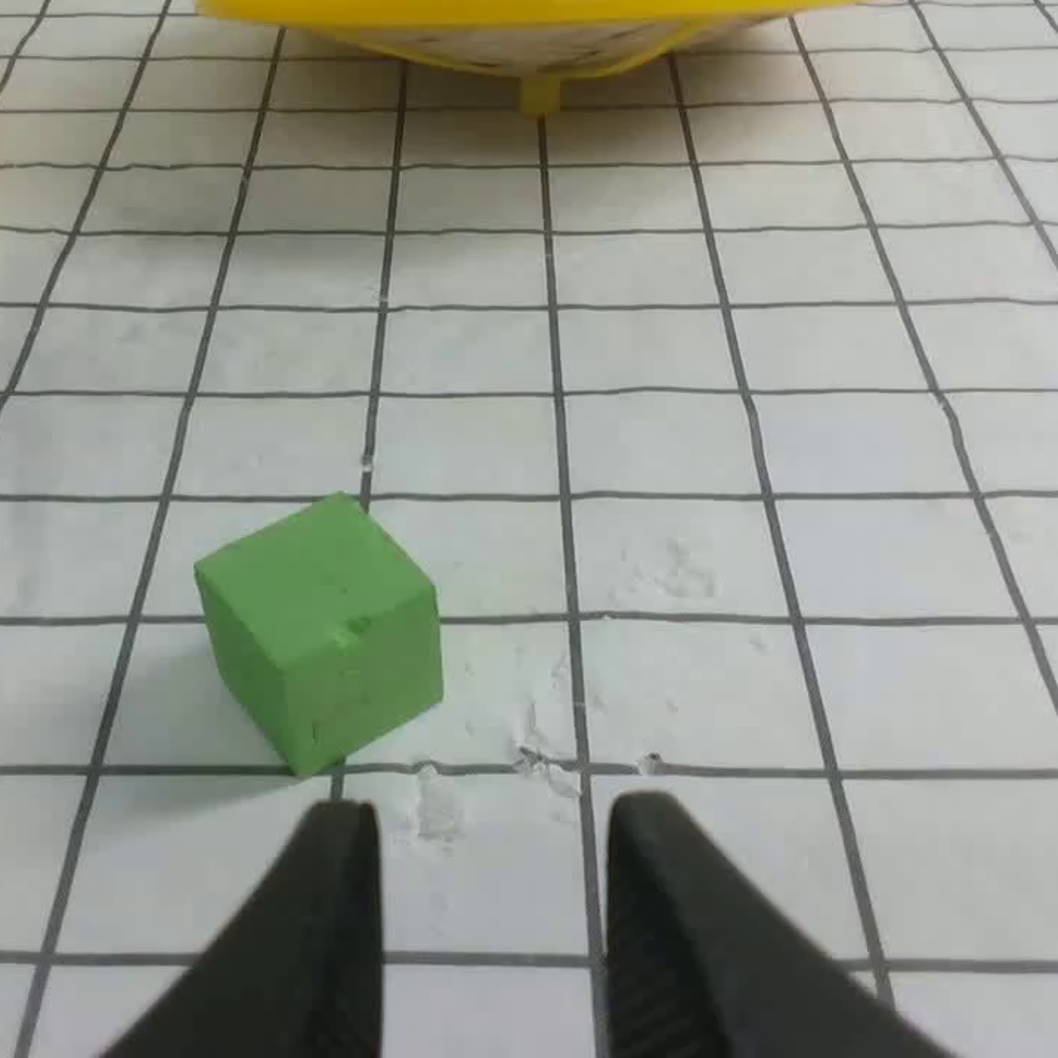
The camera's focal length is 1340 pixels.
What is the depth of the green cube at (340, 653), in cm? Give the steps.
Real span ≈ 4.7 cm
Edges: (264, 527), (388, 733)
Span in the image = √((388 − 264)² + (733 − 527)²) = 240 px
Distance = focal length × real span / span in the image = 1340 × 4.7 / 240 = 26.2 cm
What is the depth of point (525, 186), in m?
0.41
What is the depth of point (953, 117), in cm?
43.5
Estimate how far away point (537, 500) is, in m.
0.31
